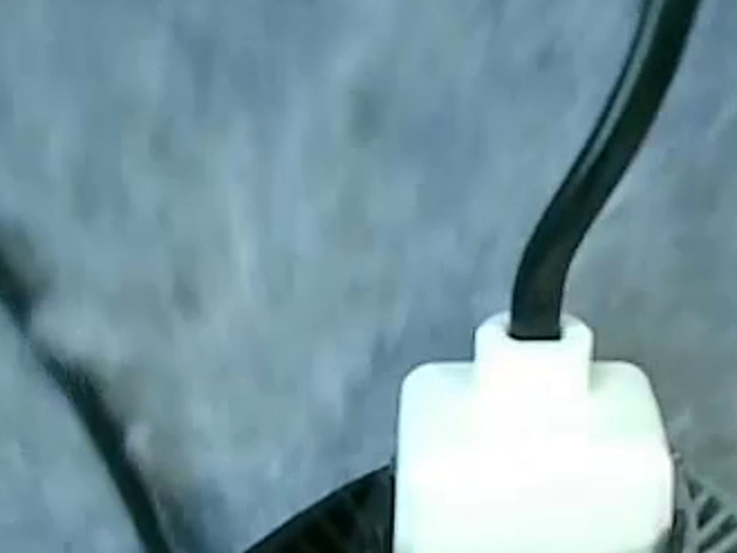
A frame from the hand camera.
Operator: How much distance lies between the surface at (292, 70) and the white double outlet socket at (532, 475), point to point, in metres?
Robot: Estimated: 0.049 metres.
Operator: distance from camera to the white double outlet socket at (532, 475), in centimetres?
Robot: Roughly 10.4 centimetres from the viewpoint.
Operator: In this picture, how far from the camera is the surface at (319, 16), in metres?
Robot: The camera is 0.107 metres from the surface at (319, 16).
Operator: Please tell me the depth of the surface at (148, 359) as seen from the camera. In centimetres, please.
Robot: It's roughly 12.6 centimetres from the lens.
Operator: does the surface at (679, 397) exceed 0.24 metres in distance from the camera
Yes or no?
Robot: no
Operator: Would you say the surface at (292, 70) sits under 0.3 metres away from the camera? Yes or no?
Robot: yes
